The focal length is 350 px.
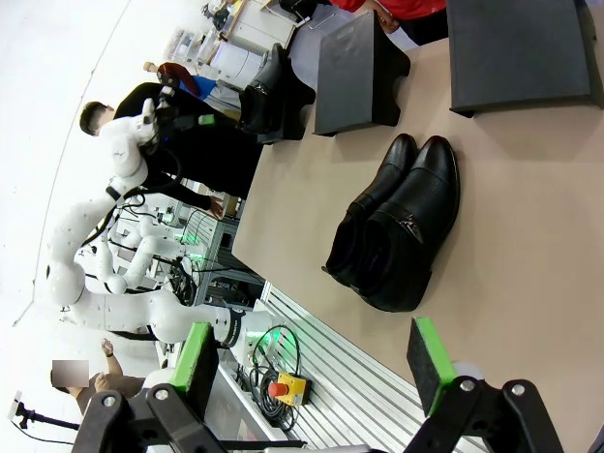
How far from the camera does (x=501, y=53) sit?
36.3 cm

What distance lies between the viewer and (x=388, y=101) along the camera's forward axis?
62.7 centimetres

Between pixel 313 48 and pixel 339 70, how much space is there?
9.587ft

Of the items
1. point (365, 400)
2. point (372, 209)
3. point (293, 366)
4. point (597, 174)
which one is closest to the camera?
point (597, 174)

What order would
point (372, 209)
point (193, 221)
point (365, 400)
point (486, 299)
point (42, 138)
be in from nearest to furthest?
point (486, 299) → point (372, 209) → point (365, 400) → point (193, 221) → point (42, 138)

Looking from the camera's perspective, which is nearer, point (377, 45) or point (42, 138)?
point (377, 45)

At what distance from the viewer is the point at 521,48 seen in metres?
0.335

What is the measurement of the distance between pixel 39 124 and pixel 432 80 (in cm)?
496.4

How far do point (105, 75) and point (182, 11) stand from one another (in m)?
1.374

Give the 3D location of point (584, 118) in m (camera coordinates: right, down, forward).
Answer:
(0.348, -0.135, 0.317)

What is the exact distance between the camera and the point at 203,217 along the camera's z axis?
2437 mm

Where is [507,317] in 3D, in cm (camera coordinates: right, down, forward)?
(24.7, 10.9, 36.1)

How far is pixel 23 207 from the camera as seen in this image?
12.143ft

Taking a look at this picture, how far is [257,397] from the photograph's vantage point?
3.405ft

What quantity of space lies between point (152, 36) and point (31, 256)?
3.437 metres

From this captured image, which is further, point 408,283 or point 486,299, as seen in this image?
point 408,283

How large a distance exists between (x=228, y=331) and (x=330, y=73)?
79.2 cm

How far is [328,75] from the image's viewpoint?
743 millimetres

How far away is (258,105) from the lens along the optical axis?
0.952 meters

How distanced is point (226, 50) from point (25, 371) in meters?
4.107

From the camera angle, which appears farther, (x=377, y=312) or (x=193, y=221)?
(x=193, y=221)

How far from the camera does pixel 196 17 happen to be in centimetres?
409.2

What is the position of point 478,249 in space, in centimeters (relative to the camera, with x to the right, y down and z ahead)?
(23.5, 2.9, 42.7)
